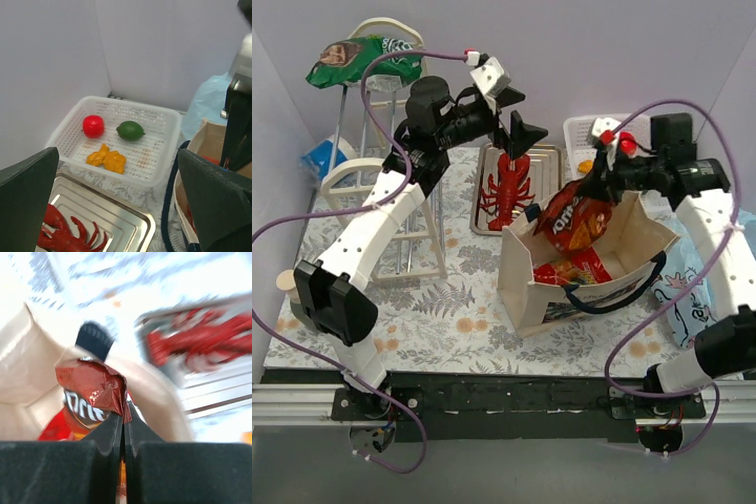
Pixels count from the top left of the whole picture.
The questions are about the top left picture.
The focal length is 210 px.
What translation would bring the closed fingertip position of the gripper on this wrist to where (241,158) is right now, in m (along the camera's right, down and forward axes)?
(0.134, 0.016, 0.081)

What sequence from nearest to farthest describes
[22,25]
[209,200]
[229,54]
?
[209,200], [22,25], [229,54]

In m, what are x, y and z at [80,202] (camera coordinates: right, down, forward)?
(-0.128, 0.213, 0.566)

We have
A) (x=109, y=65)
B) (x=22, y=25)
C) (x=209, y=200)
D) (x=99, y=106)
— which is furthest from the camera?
(x=109, y=65)

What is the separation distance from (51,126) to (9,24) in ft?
0.95

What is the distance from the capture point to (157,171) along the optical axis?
606mm

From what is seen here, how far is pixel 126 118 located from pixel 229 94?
0.49 meters

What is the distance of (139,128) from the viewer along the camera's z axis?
658 millimetres

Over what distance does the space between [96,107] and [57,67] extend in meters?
0.20

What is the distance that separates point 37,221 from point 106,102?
602mm

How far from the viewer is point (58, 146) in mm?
618

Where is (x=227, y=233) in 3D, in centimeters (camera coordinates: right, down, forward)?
(4.1, 4.4, 8.3)

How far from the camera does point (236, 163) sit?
0.24m

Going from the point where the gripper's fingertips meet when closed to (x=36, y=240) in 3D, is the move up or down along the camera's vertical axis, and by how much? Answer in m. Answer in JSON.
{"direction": "down", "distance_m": 0.045}

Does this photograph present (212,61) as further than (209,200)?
Yes

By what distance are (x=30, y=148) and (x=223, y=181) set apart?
56.6 cm

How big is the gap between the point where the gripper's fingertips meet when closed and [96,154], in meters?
0.50

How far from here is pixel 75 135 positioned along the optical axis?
0.68 m

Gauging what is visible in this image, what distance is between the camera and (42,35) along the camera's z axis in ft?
1.68

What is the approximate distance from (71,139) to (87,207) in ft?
0.73

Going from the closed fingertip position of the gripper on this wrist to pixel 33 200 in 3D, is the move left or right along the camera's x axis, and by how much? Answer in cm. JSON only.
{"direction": "left", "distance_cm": 4.3}

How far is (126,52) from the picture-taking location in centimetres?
74.1

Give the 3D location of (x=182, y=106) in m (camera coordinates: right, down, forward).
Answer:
(0.215, -0.076, 0.801)

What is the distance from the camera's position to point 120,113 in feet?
2.31

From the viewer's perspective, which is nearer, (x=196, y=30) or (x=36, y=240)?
(x=36, y=240)

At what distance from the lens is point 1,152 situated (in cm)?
48.2

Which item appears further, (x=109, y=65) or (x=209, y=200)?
(x=109, y=65)
